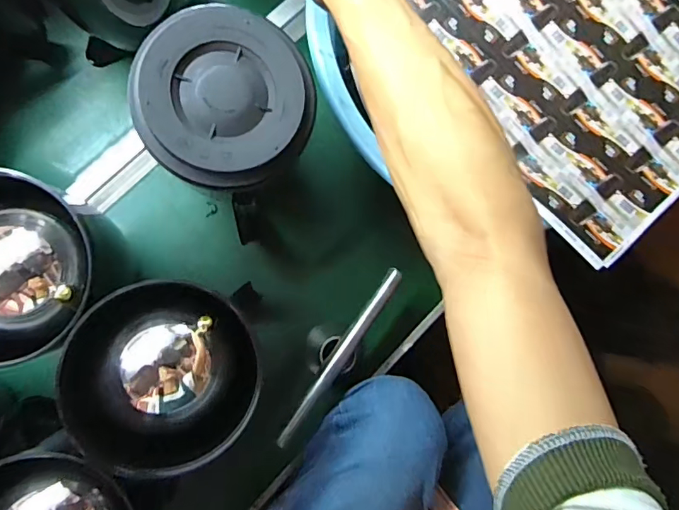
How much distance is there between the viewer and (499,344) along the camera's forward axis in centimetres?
23.9

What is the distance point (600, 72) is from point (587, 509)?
0.423 metres

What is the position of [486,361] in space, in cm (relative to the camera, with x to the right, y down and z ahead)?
(7.3, 5.3, 24.2)

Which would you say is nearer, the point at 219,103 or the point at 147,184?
the point at 219,103

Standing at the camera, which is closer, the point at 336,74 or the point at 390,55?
the point at 390,55

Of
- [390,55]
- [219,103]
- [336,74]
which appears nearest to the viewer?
[390,55]

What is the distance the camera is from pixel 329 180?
520 mm

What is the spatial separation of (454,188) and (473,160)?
19 mm

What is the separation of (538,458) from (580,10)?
451 millimetres

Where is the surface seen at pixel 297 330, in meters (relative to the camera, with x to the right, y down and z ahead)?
(-0.046, 0.082, 0.532)

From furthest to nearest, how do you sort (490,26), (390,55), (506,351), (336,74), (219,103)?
(490,26) → (336,74) → (219,103) → (390,55) → (506,351)

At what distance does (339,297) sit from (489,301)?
29.3cm

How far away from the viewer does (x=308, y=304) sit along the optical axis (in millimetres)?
535

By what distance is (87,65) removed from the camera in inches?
20.47

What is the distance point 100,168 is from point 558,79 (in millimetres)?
472

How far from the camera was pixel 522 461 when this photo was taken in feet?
0.688

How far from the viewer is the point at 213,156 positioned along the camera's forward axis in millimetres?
329

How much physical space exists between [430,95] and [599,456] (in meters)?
0.207

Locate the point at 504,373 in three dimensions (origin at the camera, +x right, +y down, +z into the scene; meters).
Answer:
(0.079, 0.057, 0.233)

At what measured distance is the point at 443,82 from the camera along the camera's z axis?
0.953 ft

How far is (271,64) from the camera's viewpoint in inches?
13.39

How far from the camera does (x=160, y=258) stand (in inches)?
19.84
